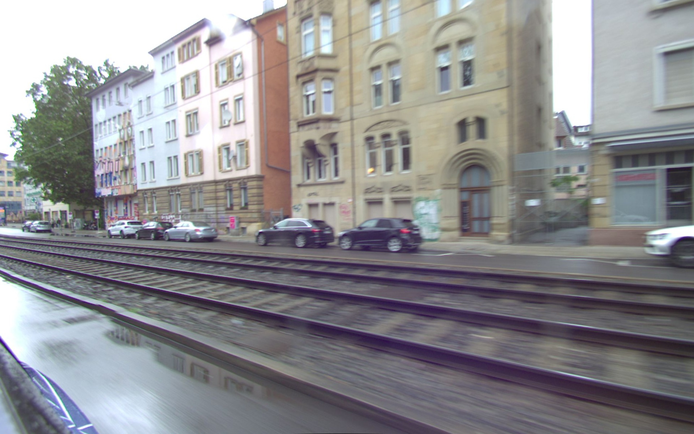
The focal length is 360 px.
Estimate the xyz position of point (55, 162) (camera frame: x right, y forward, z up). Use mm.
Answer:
(-36137, 45457, 6516)

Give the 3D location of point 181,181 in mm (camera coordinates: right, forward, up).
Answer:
(-14217, 32052, 3011)

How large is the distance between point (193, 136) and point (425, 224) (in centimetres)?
2226

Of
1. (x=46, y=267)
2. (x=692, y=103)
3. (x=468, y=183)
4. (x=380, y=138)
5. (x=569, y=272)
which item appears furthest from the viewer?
(x=380, y=138)

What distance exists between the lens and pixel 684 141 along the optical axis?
12277mm

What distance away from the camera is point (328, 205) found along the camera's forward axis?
73.1ft

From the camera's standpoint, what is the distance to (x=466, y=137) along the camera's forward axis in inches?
737

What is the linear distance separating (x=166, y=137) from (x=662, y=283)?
35.7 meters

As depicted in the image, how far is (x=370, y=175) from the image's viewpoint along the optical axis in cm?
2004

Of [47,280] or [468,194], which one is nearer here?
[47,280]

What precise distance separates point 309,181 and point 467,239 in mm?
10419

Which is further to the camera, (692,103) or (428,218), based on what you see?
(428,218)

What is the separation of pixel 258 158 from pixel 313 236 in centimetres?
1101

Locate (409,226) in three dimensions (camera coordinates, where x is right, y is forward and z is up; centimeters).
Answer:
(279, 1484, -43)

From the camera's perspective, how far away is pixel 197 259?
10962 mm

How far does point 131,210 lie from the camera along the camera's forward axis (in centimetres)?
4436

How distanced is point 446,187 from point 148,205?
31.1m

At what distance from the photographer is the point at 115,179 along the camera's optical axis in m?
44.1

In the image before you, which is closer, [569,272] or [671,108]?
[569,272]

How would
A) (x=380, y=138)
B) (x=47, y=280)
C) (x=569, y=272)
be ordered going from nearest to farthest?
(x=569, y=272), (x=47, y=280), (x=380, y=138)

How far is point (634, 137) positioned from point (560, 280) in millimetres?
9773

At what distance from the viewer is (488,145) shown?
16.1 metres

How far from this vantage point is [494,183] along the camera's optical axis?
16.4 metres
